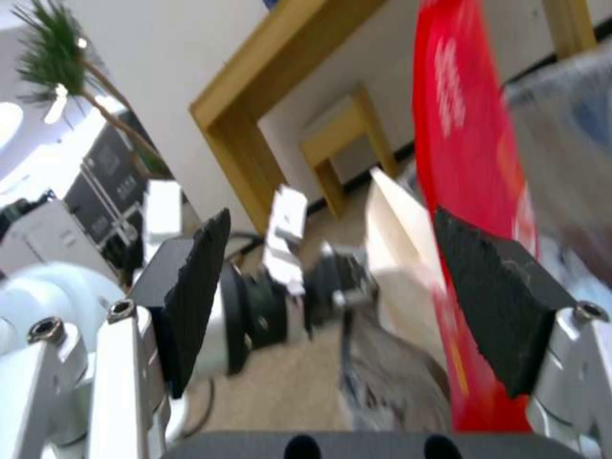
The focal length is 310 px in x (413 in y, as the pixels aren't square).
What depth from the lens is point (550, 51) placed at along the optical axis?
3.966ft

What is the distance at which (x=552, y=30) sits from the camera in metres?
1.149

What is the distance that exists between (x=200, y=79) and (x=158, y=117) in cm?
47.5

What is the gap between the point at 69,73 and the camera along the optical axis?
97.35 inches

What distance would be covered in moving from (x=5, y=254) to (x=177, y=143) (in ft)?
3.907

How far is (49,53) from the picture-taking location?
2.372 meters

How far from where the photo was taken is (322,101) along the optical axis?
1.672 metres

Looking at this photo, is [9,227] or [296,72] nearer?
[296,72]

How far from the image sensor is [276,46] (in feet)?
3.913

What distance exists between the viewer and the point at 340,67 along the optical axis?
61.48 inches

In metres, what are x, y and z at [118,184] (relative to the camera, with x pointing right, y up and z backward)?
(-1.939, 0.354, -3.164)

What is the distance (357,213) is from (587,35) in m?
0.921

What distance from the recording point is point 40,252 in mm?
2012

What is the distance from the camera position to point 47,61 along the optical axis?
2.415 m

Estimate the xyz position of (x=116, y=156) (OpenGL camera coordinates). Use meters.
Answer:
(-1.866, 0.543, -3.012)

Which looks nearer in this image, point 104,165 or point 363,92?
point 363,92

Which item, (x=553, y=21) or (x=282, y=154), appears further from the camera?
(x=282, y=154)

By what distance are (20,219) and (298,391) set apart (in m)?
2.138

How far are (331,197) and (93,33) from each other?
1854mm

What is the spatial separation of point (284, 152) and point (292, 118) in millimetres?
168

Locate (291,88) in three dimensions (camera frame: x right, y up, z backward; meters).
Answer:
(-0.085, 0.576, -1.681)

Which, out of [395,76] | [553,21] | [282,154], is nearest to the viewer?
[553,21]

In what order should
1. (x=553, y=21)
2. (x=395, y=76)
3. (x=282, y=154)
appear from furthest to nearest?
(x=282, y=154)
(x=395, y=76)
(x=553, y=21)
